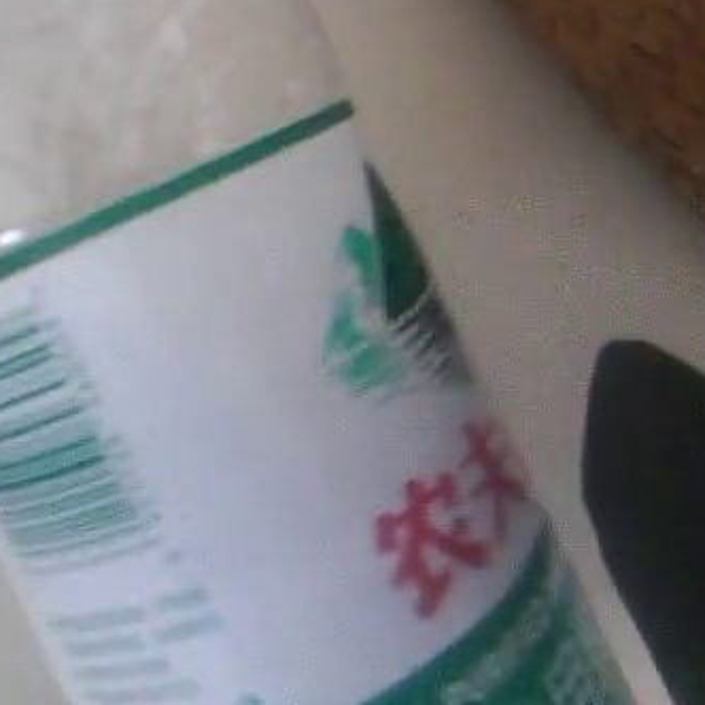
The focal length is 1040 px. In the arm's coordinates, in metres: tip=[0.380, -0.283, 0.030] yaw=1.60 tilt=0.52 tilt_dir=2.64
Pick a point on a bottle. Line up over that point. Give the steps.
Bottle: at (207, 455)
Spot straight below the gripper: (258, 494)
Gap right in the picture ≈ -0.013 m
Gap up in the picture ≈ 0.008 m
Picture right, in the arm's axes = (cos(yaw), sin(yaw)) = (cos(1.60), sin(1.60)) = (-0.029, 1.000)
Picture up, in the arm's axes = (-sin(yaw), cos(yaw)) = (-1.000, -0.029)
Move = gap right × picture right + gap up × picture up = -0.013 × (-0.029, 1.000) + 0.008 × (-1.000, -0.029) = (-0.008, -0.013) m
Target = tip + move = (0.380, -0.283) + (-0.008, -0.013) = (0.372, -0.296) m
Length of the move = √((-0.008)² + (-0.013)²) = 0.015 m
Lined up before the move (within 0.02 m)? 0.015 < 0.02, so yes
